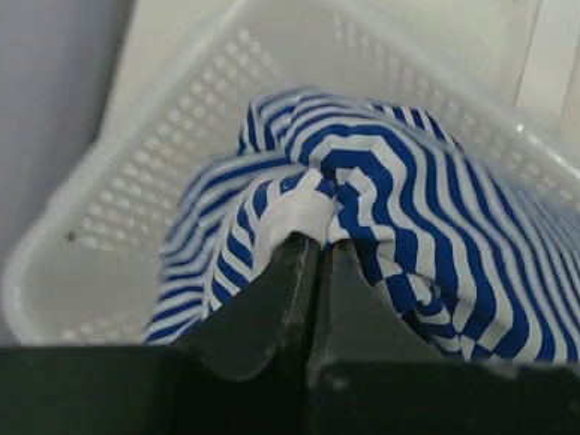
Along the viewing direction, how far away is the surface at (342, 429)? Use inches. 1.3 in
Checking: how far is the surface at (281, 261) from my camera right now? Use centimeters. 11.7 cm
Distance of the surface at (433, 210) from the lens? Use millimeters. 153 mm
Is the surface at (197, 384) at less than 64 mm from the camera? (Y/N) Y
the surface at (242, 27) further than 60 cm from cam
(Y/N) N
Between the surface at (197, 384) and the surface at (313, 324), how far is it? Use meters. 0.050 m
